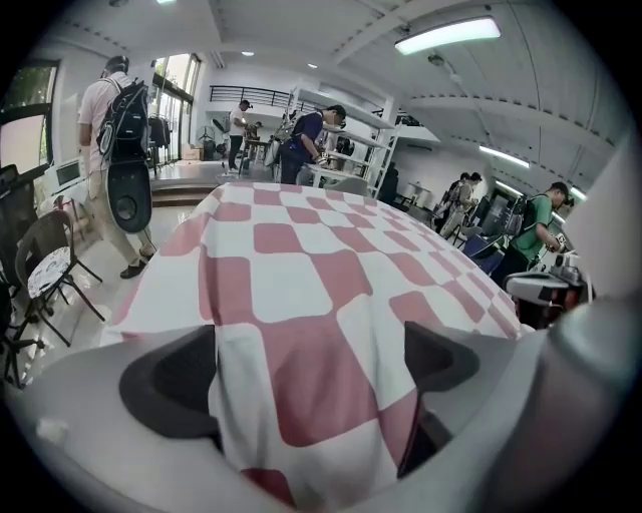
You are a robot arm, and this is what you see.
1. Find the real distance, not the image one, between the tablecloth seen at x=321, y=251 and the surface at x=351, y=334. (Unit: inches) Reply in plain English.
The distance is about 4.4 inches.
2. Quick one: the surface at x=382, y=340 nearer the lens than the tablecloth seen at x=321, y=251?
Yes
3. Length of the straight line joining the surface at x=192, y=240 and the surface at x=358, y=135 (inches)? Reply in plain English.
~116.3 inches
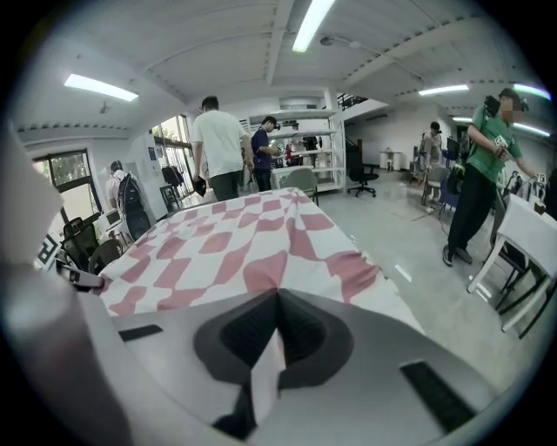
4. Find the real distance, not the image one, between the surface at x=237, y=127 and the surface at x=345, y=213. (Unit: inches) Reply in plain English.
The distance is about 75.8 inches.
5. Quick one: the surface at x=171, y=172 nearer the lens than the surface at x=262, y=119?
No
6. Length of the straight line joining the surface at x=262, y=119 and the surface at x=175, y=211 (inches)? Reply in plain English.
~138.6 inches
